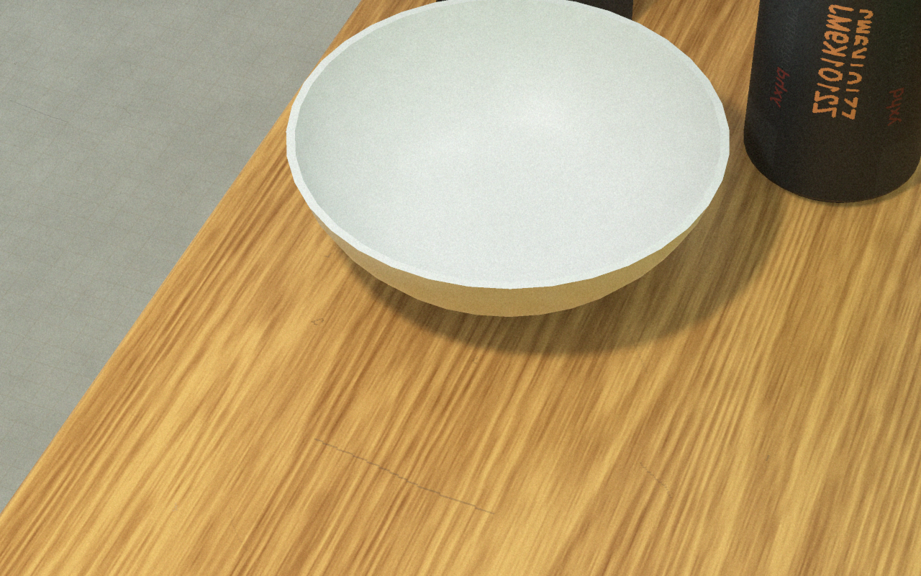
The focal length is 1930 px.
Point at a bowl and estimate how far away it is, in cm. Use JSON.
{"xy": [507, 152], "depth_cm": 72.2}
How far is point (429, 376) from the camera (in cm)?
65.1
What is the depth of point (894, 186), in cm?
70.5
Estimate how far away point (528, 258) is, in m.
0.684
